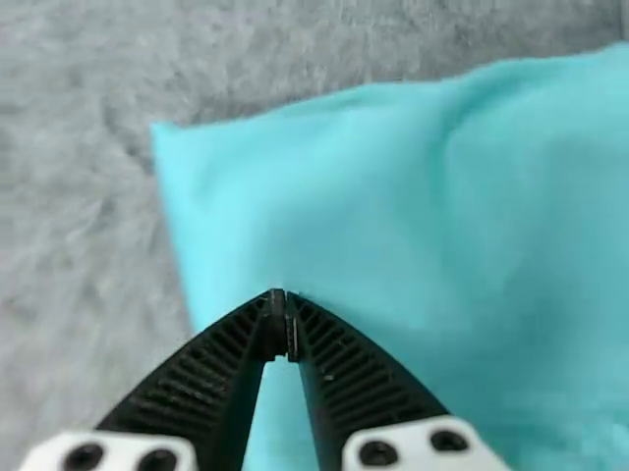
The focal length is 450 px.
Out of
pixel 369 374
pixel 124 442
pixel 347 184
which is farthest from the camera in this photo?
pixel 347 184

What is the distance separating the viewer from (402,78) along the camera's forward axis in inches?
6.21

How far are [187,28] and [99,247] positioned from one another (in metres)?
0.083

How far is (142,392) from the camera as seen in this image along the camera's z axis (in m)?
0.089

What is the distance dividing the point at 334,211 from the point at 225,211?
3.7 centimetres

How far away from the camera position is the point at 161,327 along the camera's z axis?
6.57 inches

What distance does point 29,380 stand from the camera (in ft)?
0.550

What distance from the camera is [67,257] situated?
16.2 centimetres

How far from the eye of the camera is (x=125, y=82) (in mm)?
156

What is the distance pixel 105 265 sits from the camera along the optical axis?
0.535 ft

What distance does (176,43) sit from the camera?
15.5 centimetres

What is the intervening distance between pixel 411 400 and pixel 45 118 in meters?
0.149

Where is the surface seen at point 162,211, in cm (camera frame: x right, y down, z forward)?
(-5.0, -0.7, 16.1)

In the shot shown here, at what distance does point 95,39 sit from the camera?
15.4 centimetres

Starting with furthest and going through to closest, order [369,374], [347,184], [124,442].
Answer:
1. [347,184]
2. [369,374]
3. [124,442]

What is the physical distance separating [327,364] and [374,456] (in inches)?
1.06

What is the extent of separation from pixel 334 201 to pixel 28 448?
15.1cm

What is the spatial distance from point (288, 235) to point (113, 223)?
0.064 m

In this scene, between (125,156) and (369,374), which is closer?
(369,374)

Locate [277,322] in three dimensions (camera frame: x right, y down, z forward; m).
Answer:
(-0.007, 0.025, 0.123)

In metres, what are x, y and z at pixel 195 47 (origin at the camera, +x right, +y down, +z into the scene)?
(-0.037, -0.063, 0.155)

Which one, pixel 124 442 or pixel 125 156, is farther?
pixel 125 156

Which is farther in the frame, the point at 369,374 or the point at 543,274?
the point at 543,274
